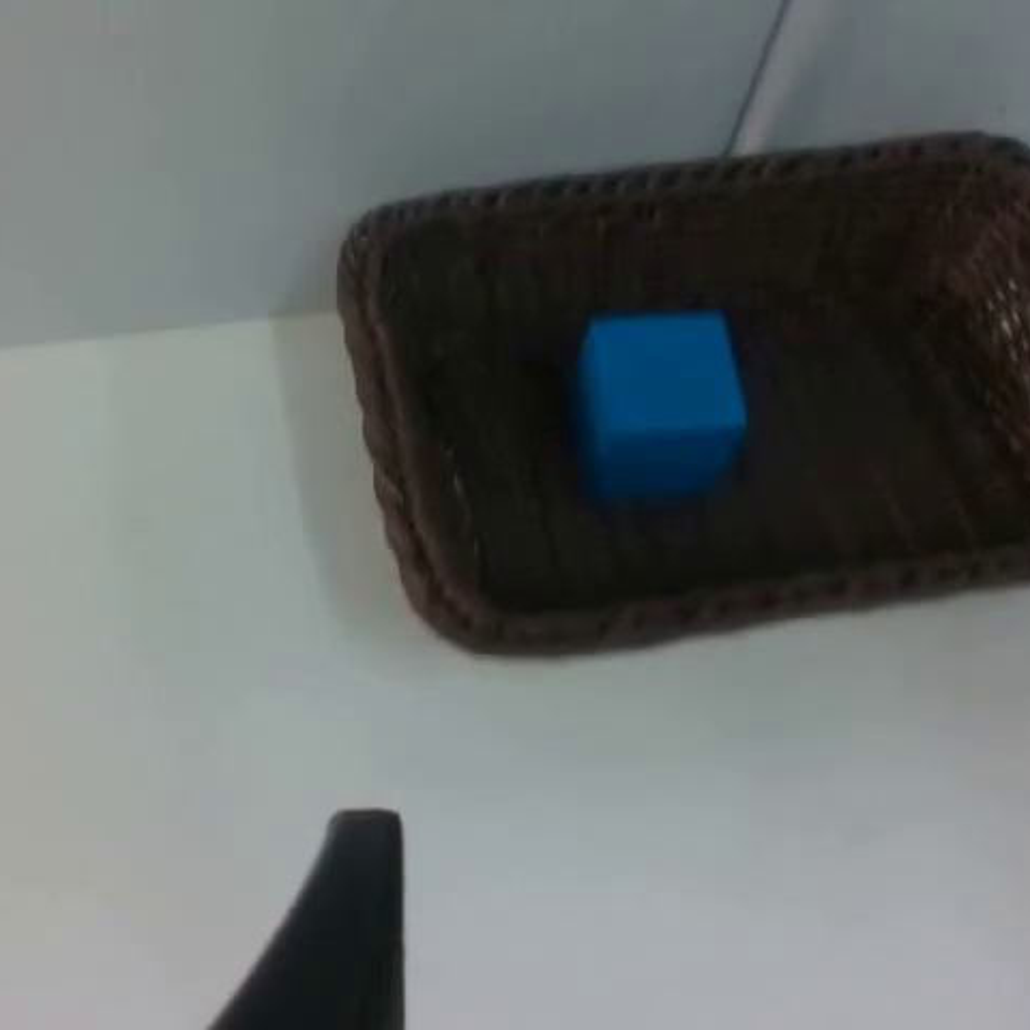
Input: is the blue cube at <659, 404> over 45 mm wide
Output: yes
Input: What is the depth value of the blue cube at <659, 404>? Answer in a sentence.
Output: The camera is separated from the blue cube at <659, 404> by 46.1 cm.
